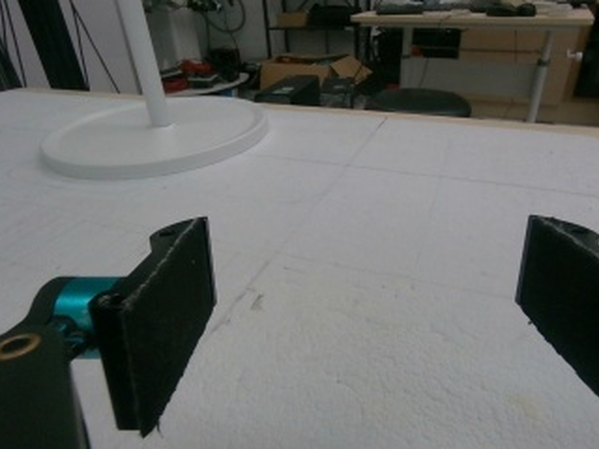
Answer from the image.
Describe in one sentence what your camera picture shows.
Two black gripper fingers are spread apart above a white textured surface, with a round white base and pole standing on it and a cluttered room with a table, a dark stool and cardboard boxes in the background.

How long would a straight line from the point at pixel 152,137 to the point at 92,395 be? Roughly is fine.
272 millimetres.

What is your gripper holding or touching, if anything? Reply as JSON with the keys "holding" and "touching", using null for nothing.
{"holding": null, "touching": null}

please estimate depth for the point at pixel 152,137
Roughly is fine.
377 millimetres.

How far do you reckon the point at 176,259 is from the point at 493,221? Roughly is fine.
213 millimetres.

